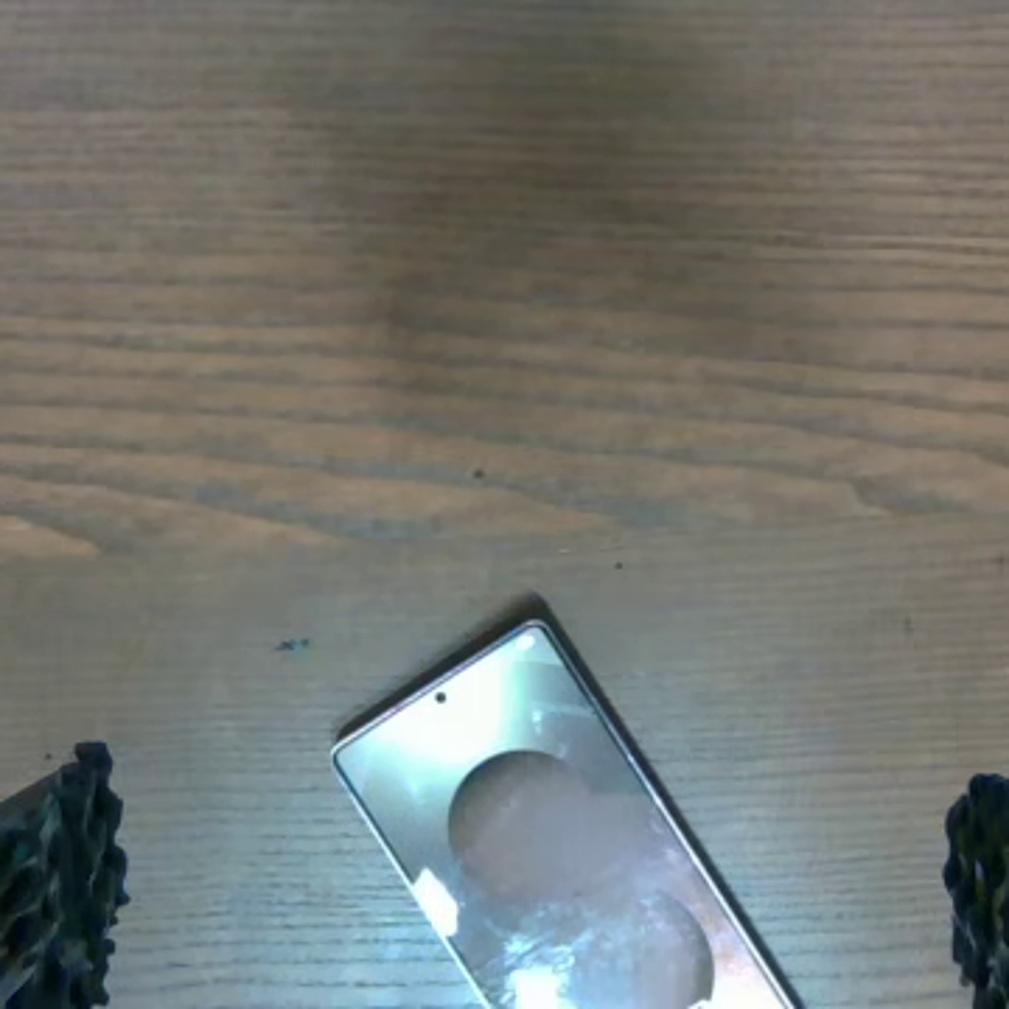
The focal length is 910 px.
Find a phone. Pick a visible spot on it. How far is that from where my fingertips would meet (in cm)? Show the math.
Where the fingertips would meet: pixel (553, 828), depth ~ 9.5 cm
Phone: pixel (570, 895), depth ~ 27.6 cm
Ahead = object depth - fingertip depth = 27.6 - 9.5 = 18.1 cm
Right of the fingertips ~ 0.3 cm
Down from the fingertips ~ 8.5 cm
Distance = sqrt(ahead**2 + right**2 + down**2) = sqrt(18.1**2 + 0.3**2 + 8.5**2) = 20.0 cm
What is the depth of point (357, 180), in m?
0.291
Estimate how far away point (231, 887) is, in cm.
27.5
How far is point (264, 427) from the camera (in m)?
0.284
